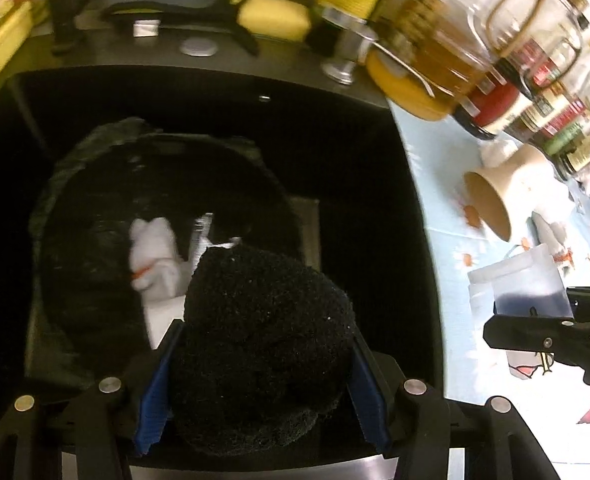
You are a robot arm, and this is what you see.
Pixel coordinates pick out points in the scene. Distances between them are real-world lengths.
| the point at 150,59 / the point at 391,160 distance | 245 mm |
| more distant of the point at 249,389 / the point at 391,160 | the point at 391,160 |
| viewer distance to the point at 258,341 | 87 mm |
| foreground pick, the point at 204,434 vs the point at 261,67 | the point at 204,434 |
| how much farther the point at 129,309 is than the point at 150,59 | 67 mm |
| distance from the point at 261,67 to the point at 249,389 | 268 mm |
